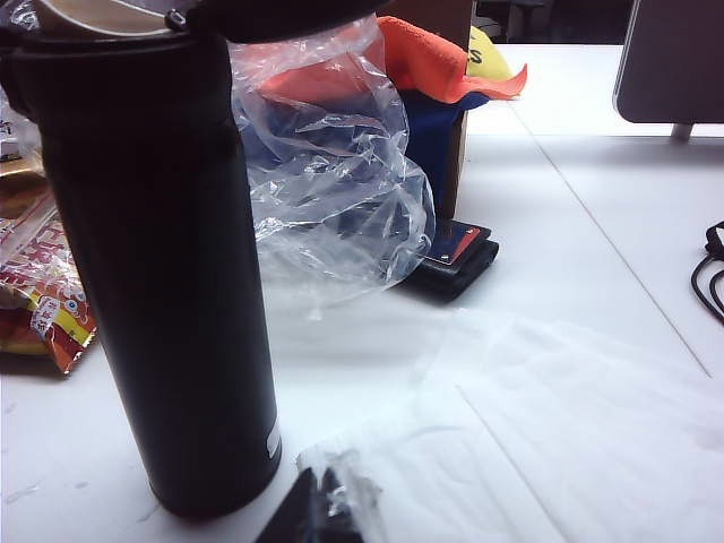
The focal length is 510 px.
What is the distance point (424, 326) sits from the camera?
0.359 m

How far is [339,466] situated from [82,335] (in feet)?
0.637

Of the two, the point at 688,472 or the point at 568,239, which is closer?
the point at 688,472

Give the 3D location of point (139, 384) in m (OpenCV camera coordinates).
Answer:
(-0.088, 0.044, 0.200)

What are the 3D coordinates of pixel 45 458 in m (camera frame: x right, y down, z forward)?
(-0.167, 0.098, 0.266)

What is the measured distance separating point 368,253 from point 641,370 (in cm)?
18.3

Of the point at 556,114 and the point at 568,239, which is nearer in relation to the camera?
the point at 568,239

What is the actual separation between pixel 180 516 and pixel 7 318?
6.90 inches

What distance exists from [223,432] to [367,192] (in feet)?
0.598

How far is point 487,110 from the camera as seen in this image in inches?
32.42

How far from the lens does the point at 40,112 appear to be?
14.9 centimetres

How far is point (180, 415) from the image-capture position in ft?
0.677

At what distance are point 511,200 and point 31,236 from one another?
1.392 feet

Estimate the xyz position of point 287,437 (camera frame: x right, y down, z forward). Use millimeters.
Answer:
(-43, 90, 278)

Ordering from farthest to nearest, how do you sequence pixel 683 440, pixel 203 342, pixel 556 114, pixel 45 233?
pixel 556 114 → pixel 45 233 → pixel 683 440 → pixel 203 342

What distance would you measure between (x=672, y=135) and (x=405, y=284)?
534mm

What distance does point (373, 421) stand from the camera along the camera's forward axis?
282 millimetres

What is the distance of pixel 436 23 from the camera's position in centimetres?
63.1

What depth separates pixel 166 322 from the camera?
18.4 centimetres

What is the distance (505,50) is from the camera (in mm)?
1280

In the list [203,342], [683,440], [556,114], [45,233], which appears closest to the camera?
[203,342]

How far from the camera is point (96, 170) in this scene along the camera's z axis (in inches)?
6.11

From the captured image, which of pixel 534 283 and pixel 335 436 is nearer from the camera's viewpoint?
pixel 335 436
